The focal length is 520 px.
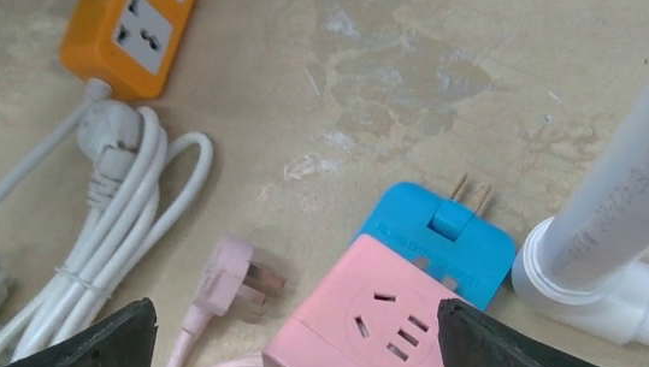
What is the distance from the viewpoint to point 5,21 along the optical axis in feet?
1.205

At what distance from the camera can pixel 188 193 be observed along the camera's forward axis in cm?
27.1

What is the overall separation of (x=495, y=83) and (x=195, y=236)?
0.173m

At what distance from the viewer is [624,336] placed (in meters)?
0.194

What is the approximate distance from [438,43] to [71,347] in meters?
0.241

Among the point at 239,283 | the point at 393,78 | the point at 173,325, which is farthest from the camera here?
the point at 393,78

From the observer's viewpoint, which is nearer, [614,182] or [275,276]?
[614,182]

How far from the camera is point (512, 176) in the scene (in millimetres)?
251

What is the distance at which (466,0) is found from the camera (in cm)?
29.3

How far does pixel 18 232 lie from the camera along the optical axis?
0.298 metres

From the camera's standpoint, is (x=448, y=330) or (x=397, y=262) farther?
(x=397, y=262)

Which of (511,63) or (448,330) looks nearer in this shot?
(448,330)

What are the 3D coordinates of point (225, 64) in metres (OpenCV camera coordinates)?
(-0.058, -0.069, 0.312)

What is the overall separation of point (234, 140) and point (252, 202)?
0.130ft

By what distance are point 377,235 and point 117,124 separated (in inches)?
5.53

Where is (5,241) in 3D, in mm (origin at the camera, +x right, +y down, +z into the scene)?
(-189, 34, 298)

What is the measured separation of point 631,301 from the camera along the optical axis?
7.45 inches

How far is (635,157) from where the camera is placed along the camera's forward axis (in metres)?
0.103

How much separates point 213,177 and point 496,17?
0.566 feet

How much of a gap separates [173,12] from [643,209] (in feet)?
0.895

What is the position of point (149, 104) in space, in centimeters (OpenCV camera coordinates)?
(-10.4, -4.7, 31.2)

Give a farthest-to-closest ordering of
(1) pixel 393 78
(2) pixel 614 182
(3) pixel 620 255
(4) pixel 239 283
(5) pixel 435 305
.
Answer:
(1) pixel 393 78 > (4) pixel 239 283 > (5) pixel 435 305 > (3) pixel 620 255 > (2) pixel 614 182

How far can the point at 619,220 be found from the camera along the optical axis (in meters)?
0.121
